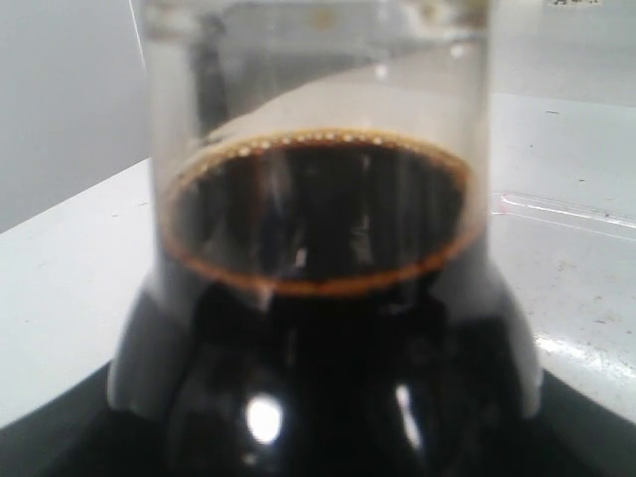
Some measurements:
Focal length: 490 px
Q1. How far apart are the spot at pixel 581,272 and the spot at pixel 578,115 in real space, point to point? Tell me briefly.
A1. Roughly 30.1 centimeters in a straight line.

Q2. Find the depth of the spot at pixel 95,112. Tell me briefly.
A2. Close to 49.8 centimeters.

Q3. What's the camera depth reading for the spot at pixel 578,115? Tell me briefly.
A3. 56.2 centimeters, roughly.

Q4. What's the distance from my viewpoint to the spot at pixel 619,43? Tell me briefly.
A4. Somewhere near 76.9 centimeters.

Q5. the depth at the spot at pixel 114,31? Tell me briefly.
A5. About 49.9 centimeters from the camera.

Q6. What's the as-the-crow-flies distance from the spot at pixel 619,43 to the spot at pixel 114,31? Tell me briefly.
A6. About 73.3 centimeters apart.

